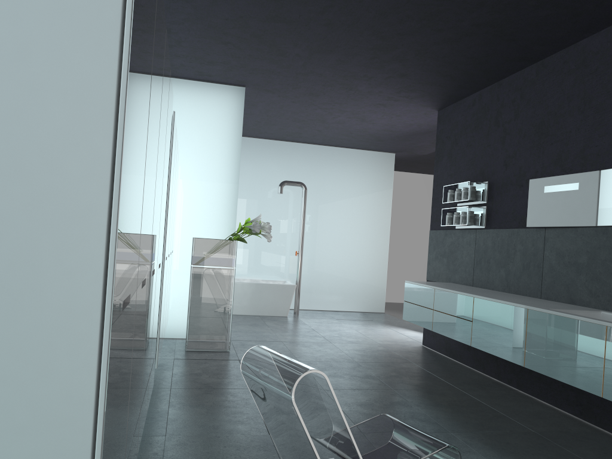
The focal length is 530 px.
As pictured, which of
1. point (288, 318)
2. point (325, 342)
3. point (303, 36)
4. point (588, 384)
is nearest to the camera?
point (588, 384)

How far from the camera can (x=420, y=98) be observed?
7.89m

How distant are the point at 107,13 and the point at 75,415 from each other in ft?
3.37

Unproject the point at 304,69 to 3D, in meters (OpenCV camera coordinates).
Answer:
(-0.02, -2.25, 6.95)

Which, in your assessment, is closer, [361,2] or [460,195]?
[361,2]

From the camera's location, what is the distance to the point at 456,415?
16.3 ft

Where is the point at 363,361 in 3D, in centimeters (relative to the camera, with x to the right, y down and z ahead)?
(76, 160, 702)

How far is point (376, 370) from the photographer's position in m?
6.59

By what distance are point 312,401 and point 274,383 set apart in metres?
0.38

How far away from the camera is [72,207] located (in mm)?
1339

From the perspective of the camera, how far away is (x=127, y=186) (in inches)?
58.9

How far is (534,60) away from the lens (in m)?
6.08

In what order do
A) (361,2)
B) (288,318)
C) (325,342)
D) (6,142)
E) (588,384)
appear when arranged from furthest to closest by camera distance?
(288,318) → (325,342) → (361,2) → (588,384) → (6,142)

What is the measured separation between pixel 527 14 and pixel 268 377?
418 centimetres

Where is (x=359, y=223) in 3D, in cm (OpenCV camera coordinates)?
(124, -41, 1231)

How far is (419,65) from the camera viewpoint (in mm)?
6496

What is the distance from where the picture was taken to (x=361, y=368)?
6.63 m

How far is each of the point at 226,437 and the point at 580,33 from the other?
5.04 meters

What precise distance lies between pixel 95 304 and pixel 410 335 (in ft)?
28.1

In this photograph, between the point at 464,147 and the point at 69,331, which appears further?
the point at 464,147

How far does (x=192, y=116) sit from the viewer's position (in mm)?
7721

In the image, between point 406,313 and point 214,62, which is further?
point 406,313

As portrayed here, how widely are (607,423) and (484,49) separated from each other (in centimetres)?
398
